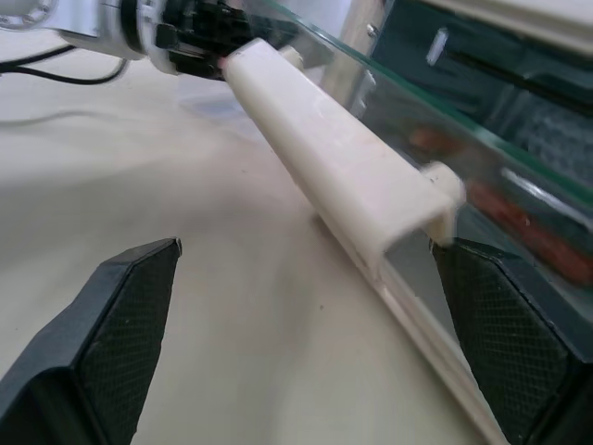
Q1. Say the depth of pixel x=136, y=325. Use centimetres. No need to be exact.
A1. roughly 7 centimetres

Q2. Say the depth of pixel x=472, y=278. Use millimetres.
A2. roughly 80 millimetres

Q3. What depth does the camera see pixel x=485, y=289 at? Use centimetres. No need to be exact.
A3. roughly 7 centimetres

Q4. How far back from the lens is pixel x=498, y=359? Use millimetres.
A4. roughly 71 millimetres

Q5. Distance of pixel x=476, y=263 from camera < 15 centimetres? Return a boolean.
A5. true

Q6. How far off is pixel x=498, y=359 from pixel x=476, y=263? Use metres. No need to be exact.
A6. roughly 0.02 metres

